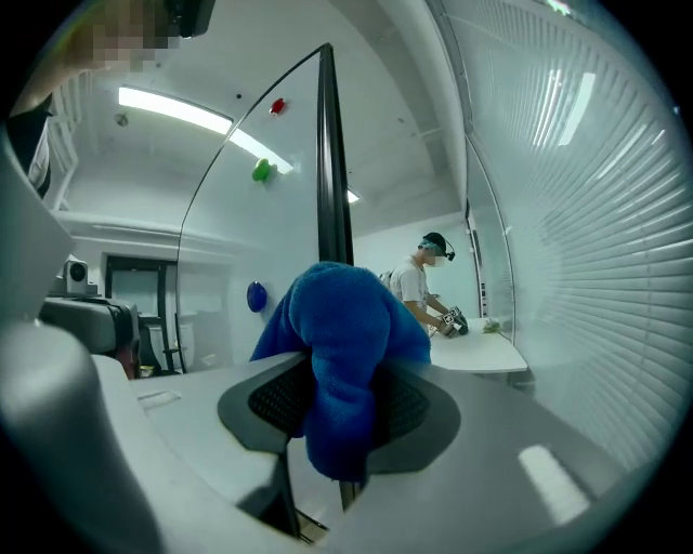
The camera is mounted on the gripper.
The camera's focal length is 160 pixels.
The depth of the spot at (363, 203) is 312 cm.
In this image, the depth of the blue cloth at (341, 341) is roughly 7 cm.
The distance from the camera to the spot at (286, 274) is 13 cm.
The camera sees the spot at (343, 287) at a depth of 8 cm.
